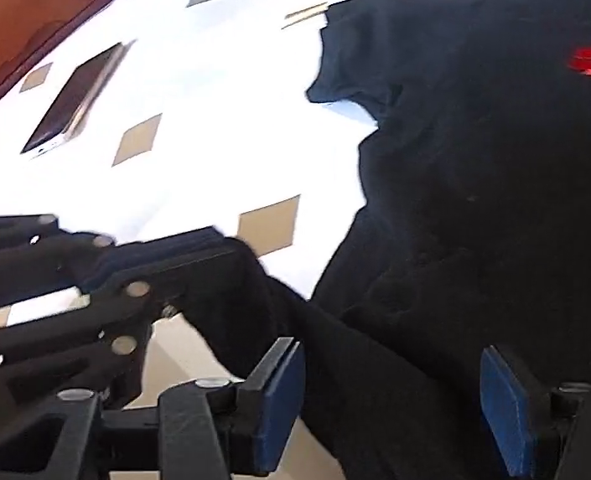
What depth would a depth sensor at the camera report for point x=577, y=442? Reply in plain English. The camera is separated from point x=577, y=442 by 0.074 meters.
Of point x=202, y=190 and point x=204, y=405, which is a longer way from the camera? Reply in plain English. Comparing point x=204, y=405 and point x=202, y=190, the more distant object is point x=202, y=190.
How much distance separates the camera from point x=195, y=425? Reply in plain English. The depth of point x=195, y=425 is 0.085 meters.
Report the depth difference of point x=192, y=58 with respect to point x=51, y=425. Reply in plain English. Behind point x=51, y=425, at a greater camera distance, sits point x=192, y=58, by 0.486 meters.
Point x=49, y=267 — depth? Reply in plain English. Along the camera's viewing axis, point x=49, y=267 is 0.212 meters out.
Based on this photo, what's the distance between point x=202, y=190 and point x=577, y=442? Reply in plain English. The Euclidean distance from point x=202, y=190 to point x=577, y=442 measures 0.385 meters.
